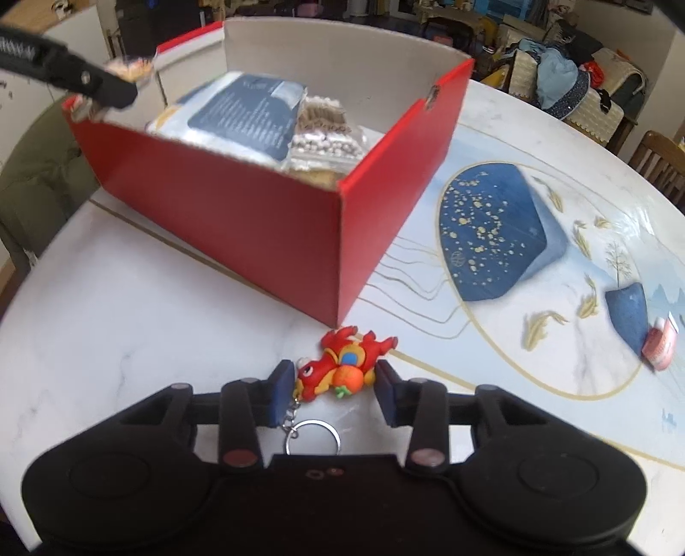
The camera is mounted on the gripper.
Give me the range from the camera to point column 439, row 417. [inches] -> ~2.9 inches.
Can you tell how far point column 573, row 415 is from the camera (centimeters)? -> ~16.0 centimeters.
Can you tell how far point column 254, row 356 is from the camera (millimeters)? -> ~179 millimeters.
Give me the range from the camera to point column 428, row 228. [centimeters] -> ~23.1 centimeters.
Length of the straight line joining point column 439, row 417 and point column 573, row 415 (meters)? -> ~0.168 meters.
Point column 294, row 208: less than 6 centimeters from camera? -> No.
